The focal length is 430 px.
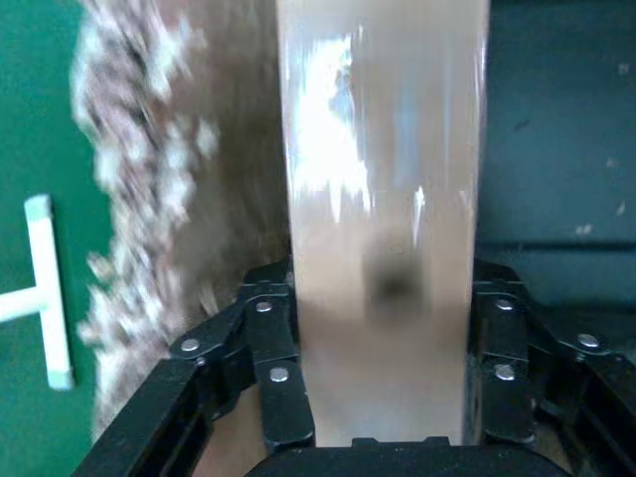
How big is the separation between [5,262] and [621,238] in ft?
1.878

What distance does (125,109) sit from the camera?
151 mm

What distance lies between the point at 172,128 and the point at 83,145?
30.8cm

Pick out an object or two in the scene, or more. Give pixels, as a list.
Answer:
- cardboard box (382, 199)

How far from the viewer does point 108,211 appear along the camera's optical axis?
418 mm

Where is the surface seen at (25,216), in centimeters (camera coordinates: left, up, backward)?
(28.8, 2.2, -44.5)

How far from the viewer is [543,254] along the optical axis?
32.8 cm

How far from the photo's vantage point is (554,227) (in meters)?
0.324

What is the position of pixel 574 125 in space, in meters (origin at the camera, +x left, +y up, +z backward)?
(-0.192, 0.085, -0.310)

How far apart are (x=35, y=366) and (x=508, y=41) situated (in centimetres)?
55.6

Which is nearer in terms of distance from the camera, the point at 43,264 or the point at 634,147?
the point at 634,147

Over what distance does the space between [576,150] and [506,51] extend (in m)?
0.092

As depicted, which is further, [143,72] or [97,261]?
[97,261]

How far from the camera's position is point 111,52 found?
14.8cm

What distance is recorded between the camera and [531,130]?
319mm

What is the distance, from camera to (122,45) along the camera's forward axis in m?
0.148

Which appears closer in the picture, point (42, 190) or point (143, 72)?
point (143, 72)

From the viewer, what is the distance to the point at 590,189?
31.4 cm
